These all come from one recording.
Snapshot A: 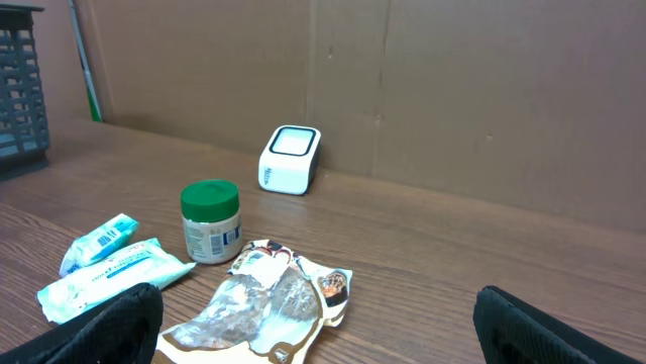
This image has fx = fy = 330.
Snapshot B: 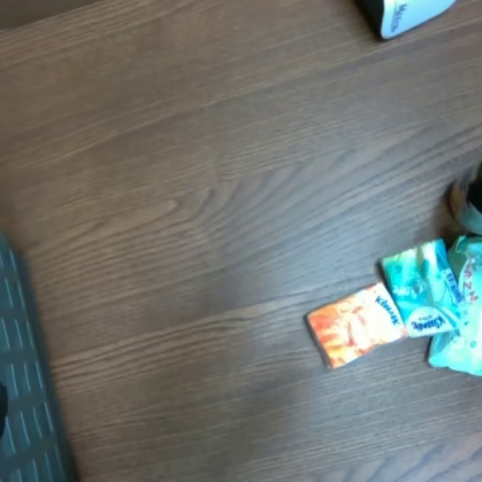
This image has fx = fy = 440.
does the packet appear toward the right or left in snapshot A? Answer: Left
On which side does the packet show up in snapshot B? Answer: Right
